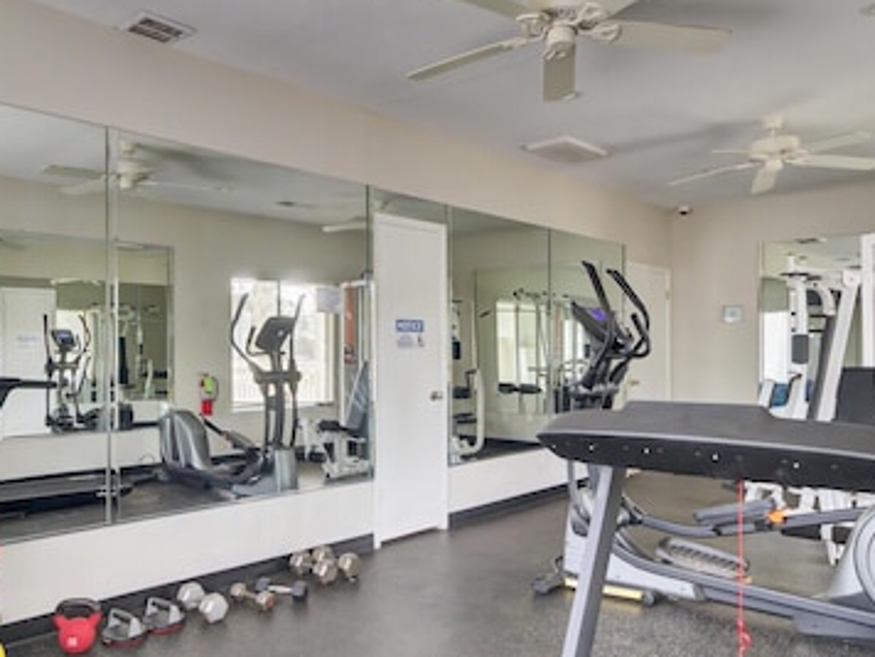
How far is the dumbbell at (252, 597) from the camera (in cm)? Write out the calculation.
Edges: (230, 586), (276, 604)
Real size ≈ 26.2 cm
Apparent size = √((276 - 230)² + (604 - 586)²) = 49 px
Focal length ≈ 740 px
Distance = focal length · real size / apparent size = 740 · 26.2 / 49 = 395.7 cm
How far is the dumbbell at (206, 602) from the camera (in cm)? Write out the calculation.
Edges: (179, 586), (226, 615)
Real size ≈ 28.2 cm
Apparent size = √((226 - 179)² + (615 - 586)²) = 55 px
Distance = focal length · real size / apparent size = 740 · 28.2 / 55 = 379.4 cm
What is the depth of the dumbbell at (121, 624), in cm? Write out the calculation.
Edges: (101, 630), (148, 630)
Real size ≈ 21.7 cm
Apparent size = 148 - 101 = 47 px
Distance = focal length · real size / apparent size = 740 · 21.7 / 47 = 341.7 cm
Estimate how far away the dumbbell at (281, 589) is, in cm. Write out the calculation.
Edges: (254, 587), (308, 591)
Real size ≈ 30.3 cm
Apparent size = √((308 - 254)² + (591 - 587)²) = 54 px
Distance = focal length · real size / apparent size = 740 · 30.3 / 54 = 415.2 cm
